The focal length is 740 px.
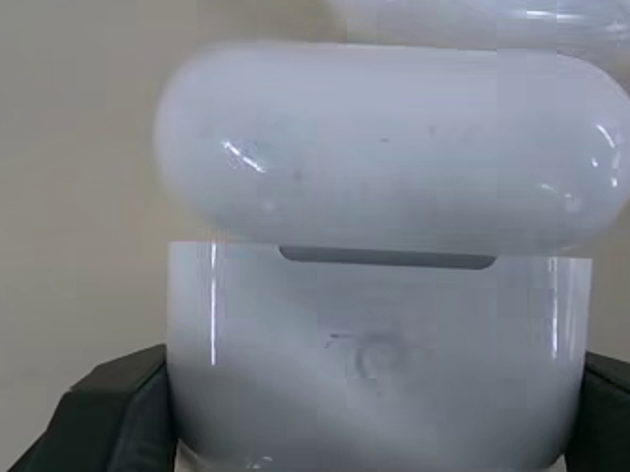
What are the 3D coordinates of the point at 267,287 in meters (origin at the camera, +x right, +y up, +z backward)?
(-0.005, -0.006, -0.083)

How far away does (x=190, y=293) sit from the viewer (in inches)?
3.33

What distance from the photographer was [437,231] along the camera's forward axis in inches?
2.93

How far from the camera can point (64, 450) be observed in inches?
2.63

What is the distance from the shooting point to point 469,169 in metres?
0.072

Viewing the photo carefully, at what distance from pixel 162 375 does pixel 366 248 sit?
1.13 inches

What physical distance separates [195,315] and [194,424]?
1.3cm

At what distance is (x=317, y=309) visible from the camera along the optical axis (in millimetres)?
83

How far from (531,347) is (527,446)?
0.038ft

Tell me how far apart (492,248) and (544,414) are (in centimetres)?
2.2

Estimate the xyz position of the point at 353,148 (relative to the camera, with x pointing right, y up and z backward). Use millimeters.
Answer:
(4, 8, -72)

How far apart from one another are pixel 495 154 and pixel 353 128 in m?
0.014

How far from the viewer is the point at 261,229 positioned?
7.5 centimetres

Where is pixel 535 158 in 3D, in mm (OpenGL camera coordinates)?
(21, 7, -71)

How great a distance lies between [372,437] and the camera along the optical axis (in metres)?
0.082

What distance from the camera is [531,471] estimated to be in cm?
8.2

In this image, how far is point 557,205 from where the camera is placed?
72 mm
